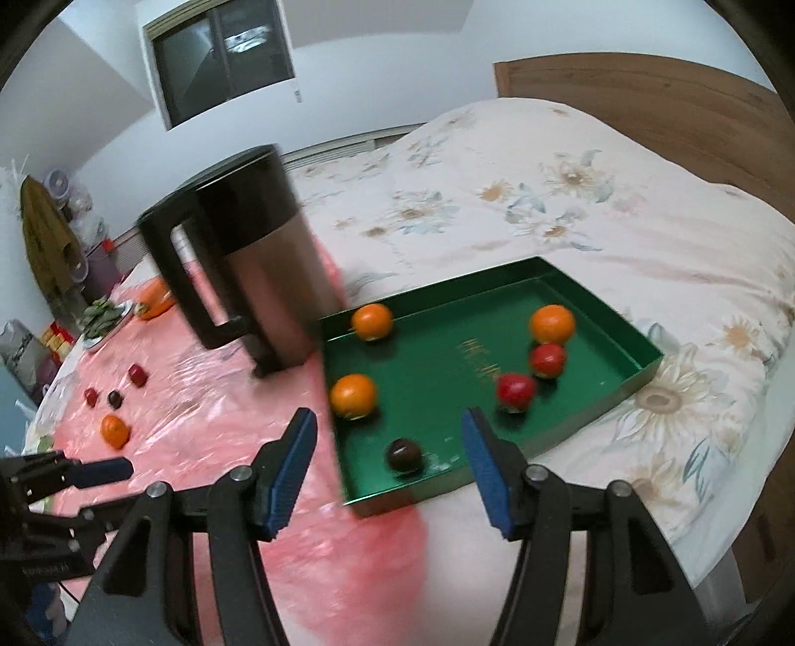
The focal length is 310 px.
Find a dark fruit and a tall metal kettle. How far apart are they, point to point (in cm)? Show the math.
Dark fruit: pixel (404, 455), depth ≈ 20.0 cm
Tall metal kettle: pixel (249, 259), depth ≈ 26.1 cm
Gap across the image ≈ 21.0 cm
Depth gap = 26.1 - 20.0 = 6.1 cm
Straight-line distance = sqrt(gap across the image^2 + depth gap^2) = sqrt(21.0^2 + 6.1^2) = 21.9 cm
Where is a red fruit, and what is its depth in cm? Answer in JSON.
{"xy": [547, 359], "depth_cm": 23.4}
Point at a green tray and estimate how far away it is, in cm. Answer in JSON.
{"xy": [641, 343], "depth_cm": 22.3}
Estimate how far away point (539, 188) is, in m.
0.535
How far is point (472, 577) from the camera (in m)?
0.140
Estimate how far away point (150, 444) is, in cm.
25.7
